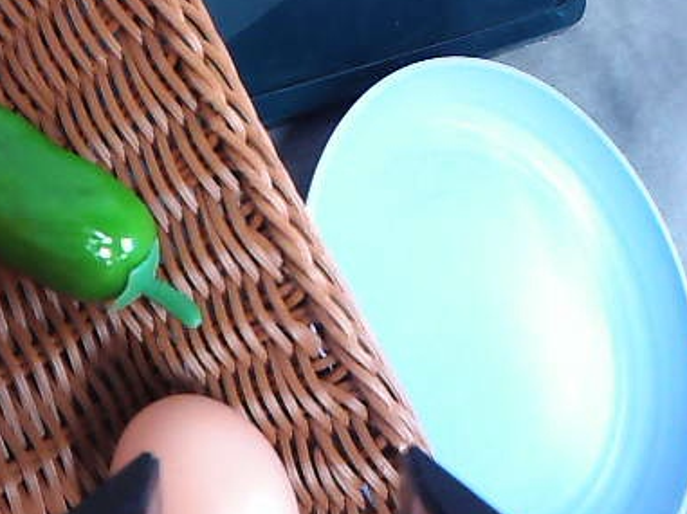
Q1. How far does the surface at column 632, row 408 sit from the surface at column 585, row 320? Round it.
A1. 4 centimetres

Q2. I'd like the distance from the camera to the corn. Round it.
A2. I'd need a view that shows the corn, and this one doesn't.

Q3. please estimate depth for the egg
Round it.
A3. 19 centimetres

